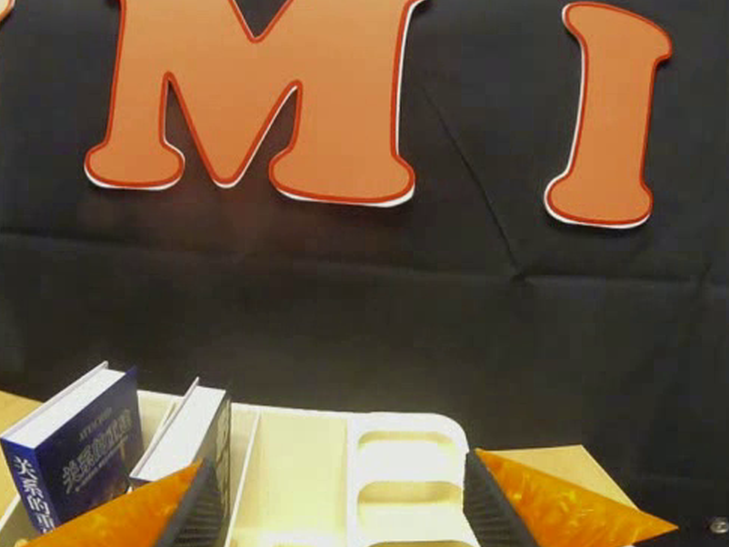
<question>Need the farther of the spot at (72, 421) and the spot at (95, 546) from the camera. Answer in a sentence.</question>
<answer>Comparing the spot at (95, 546) and the spot at (72, 421), the more distant object is the spot at (72, 421).</answer>
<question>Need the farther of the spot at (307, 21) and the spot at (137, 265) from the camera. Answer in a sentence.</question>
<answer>Comparing the spot at (137, 265) and the spot at (307, 21), the more distant object is the spot at (137, 265).</answer>
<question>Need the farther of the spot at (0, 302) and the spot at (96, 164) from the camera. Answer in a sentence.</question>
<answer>Comparing the spot at (96, 164) and the spot at (0, 302), the more distant object is the spot at (0, 302).</answer>
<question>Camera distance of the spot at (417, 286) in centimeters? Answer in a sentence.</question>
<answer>As far as I can tell, the spot at (417, 286) is 53.1 centimeters from the camera.</answer>
